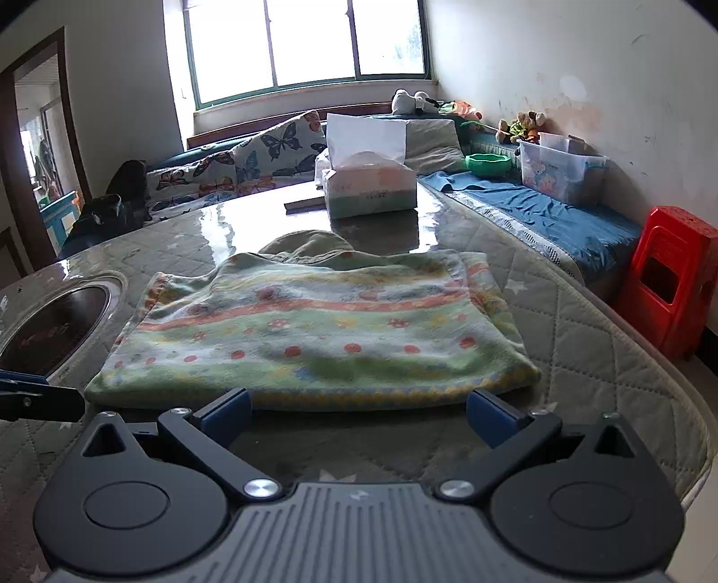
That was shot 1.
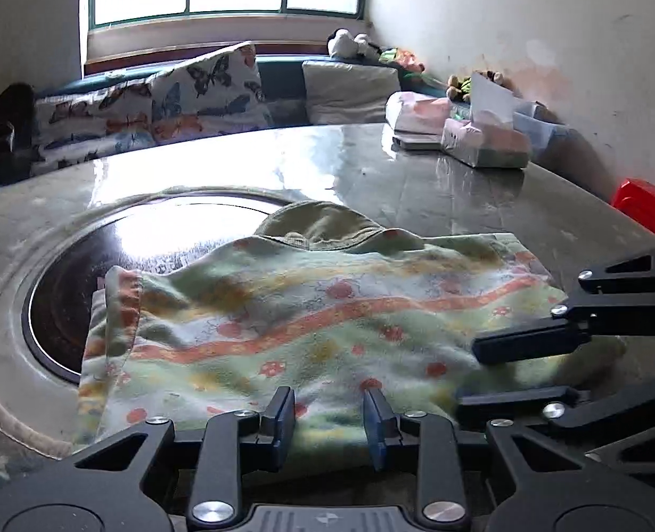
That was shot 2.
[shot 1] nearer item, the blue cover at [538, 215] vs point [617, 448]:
Point [617, 448]
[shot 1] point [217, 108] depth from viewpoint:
7.0 feet
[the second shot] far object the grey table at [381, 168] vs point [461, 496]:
The grey table at [381, 168]
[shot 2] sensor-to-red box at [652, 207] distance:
3.5 feet
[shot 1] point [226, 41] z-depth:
6.3 feet
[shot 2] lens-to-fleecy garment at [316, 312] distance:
0.7 feet
